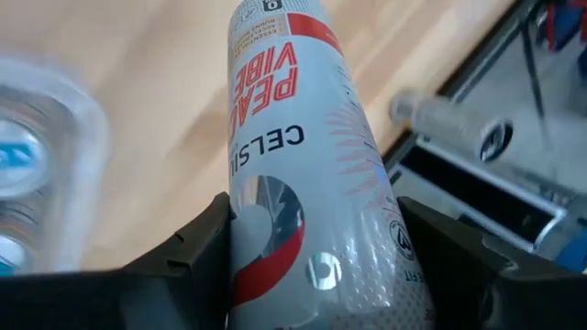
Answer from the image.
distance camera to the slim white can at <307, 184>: 8.0 cm.
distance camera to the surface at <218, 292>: 7.7 cm.
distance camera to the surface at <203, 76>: 32.1 cm.
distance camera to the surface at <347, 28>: 37.3 cm.
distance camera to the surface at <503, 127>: 35.0 cm.
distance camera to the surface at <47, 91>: 26.5 cm.
